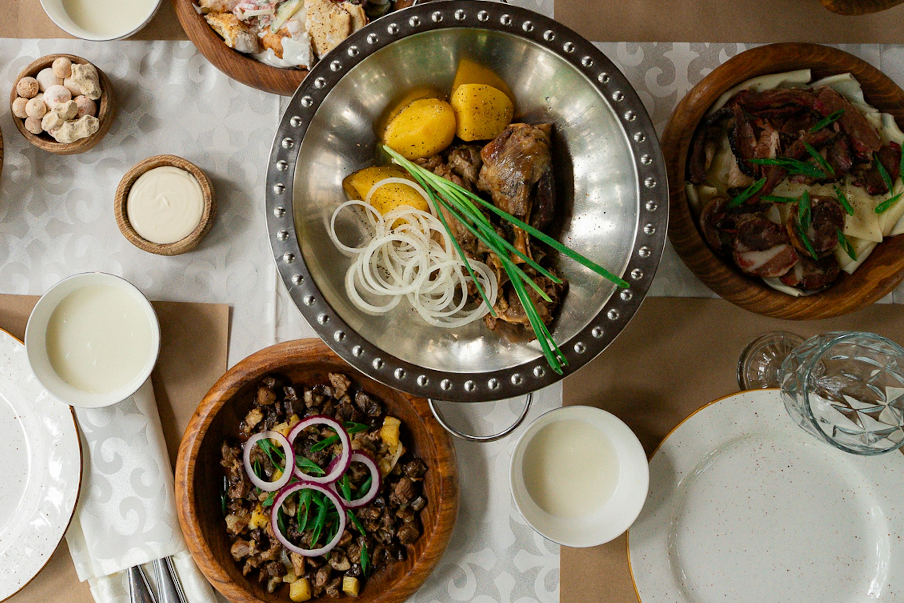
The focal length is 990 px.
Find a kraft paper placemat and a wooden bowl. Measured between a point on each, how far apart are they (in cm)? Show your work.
Kraft paper placemat: pixel (57, 586), depth ≈ 90.4 cm
Wooden bowl: pixel (211, 515), depth ≈ 88.3 cm
Gap in the image plane ≈ 16.1 cm
Depth gap = 90.4 − 88.3 = 2.1 cm
Straight-line distance = √(gap in the image plane² + depth gap²) = √(16.1² + 2.1²) = 16.2 cm
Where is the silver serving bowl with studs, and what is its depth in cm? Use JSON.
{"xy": [582, 169], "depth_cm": 84.0}
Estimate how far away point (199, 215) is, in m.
0.894
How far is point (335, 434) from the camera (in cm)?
88.2
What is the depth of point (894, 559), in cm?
85.7
